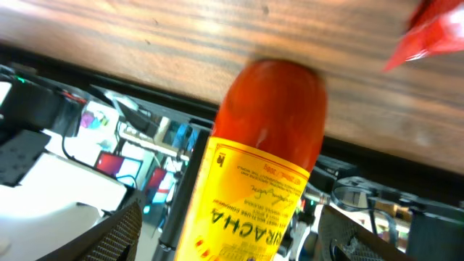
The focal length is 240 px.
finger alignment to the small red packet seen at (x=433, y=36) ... 5 cm to the right, 7 cm up
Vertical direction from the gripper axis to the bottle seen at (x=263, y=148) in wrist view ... up
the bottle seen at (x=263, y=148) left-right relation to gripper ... right
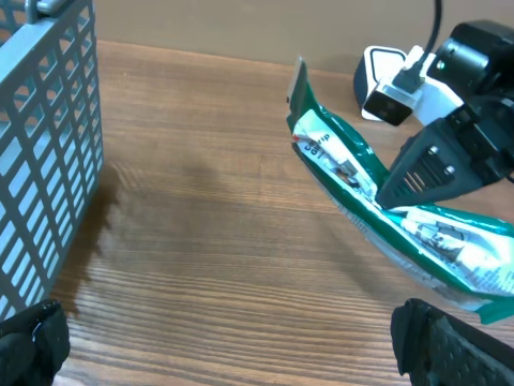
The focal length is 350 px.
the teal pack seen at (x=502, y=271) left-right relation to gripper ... right
